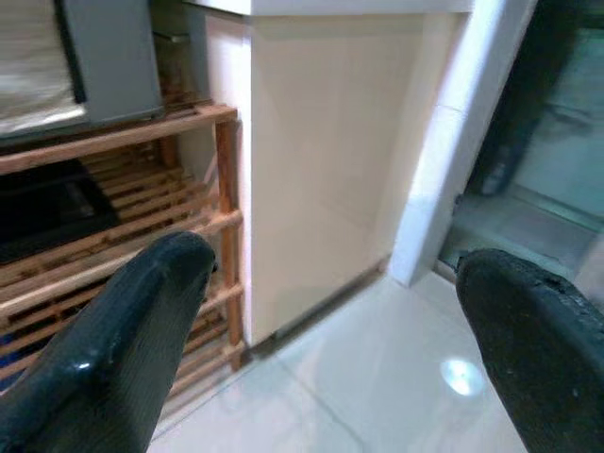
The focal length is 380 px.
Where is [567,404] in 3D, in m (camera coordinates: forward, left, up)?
(0.064, -0.045, -0.031)

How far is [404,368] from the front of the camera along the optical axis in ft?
2.91

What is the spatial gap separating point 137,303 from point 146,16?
46.6 centimetres

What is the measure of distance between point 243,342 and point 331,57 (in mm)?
603

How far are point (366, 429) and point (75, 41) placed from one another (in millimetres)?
816

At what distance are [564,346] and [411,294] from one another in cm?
106.6

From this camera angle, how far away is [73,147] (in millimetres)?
422

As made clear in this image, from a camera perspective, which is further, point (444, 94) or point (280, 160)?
point (444, 94)

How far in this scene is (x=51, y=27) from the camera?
371 millimetres

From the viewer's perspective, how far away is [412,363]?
0.90 m

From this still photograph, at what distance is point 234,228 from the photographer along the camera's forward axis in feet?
2.17

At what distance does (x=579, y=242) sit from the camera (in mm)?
854

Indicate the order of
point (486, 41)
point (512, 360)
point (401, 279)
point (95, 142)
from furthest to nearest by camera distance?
point (401, 279)
point (486, 41)
point (95, 142)
point (512, 360)

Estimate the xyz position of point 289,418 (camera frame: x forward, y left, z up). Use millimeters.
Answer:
(793, 25, -410)

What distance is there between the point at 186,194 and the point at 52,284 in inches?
10.10

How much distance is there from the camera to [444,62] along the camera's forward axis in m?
0.77

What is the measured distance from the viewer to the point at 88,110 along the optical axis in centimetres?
42.6

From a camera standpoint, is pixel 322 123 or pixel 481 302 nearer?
pixel 481 302

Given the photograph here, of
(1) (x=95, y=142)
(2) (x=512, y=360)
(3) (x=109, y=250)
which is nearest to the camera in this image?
(2) (x=512, y=360)

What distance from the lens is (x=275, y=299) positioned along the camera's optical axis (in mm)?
803

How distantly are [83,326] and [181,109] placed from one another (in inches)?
20.14

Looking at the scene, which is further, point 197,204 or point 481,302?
point 197,204

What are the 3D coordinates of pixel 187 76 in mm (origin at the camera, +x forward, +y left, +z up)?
(575, 172, 220)
